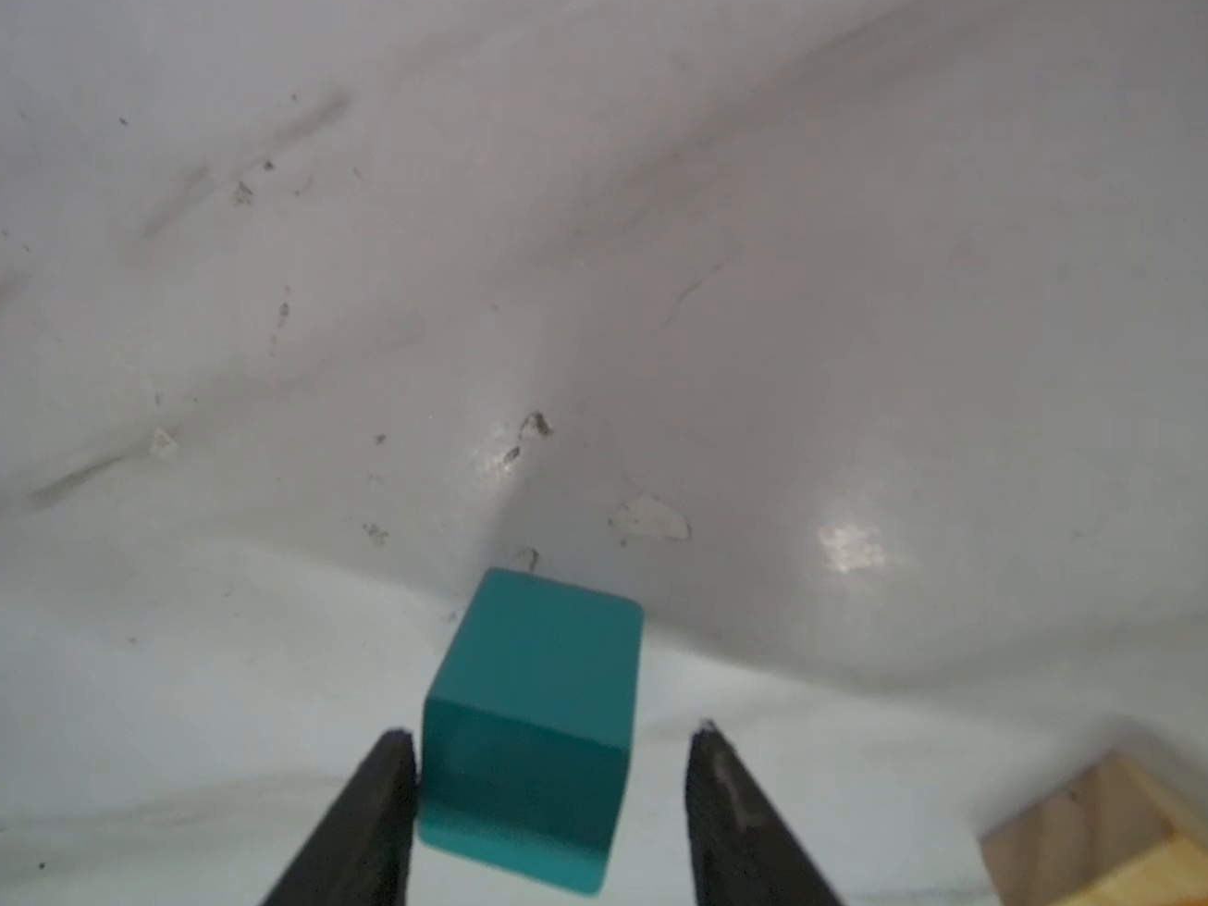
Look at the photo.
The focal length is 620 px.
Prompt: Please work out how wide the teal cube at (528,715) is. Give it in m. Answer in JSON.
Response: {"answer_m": 0.029}

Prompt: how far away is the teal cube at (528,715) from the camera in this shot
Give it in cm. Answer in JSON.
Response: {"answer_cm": 8.6}

